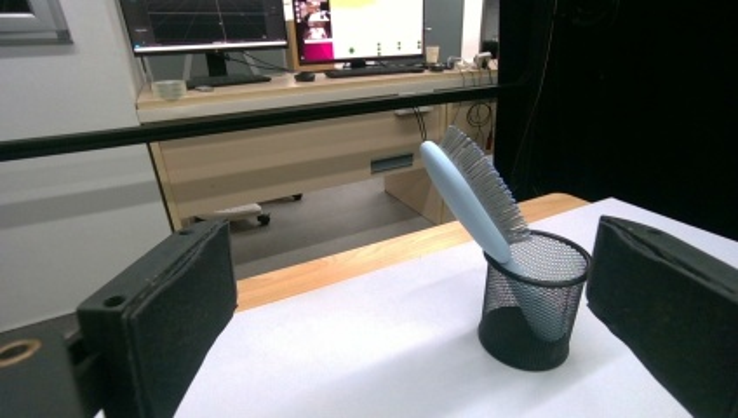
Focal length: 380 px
Operator: Would you be wrong to say the cup is in neither the centre nor the left of the picture?
[A] no
[B] yes
Robot: A
Operator: Is a small leftward camera yaw a good way to centre the cup?
[A] no
[B] yes
Robot: A
